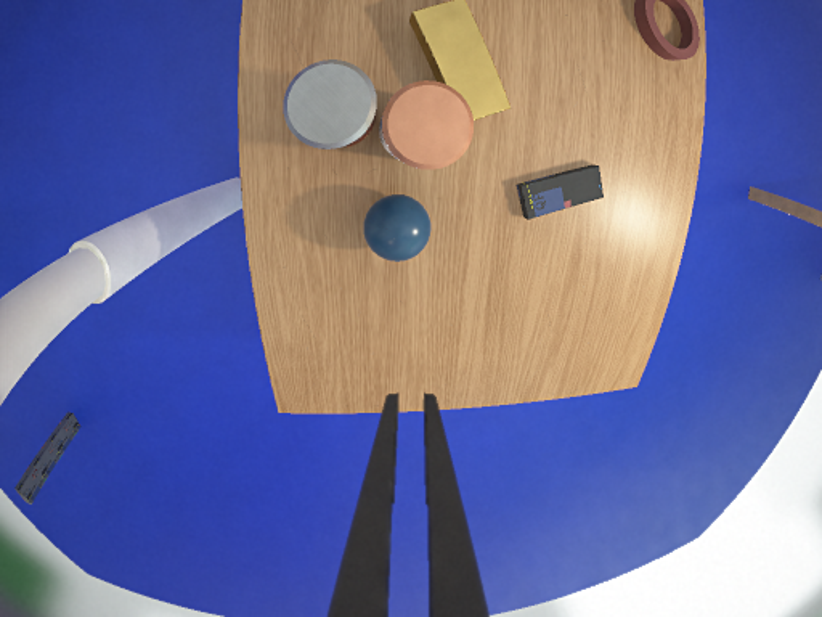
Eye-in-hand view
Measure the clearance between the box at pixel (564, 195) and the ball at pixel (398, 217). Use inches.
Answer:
4.3 in
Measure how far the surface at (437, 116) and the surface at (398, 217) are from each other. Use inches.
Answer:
4.2 in
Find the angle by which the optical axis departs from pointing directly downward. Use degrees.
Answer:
27°
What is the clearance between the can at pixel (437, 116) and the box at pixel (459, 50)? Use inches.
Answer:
0.4 in
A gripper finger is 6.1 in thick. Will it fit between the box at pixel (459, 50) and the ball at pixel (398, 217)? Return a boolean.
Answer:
False
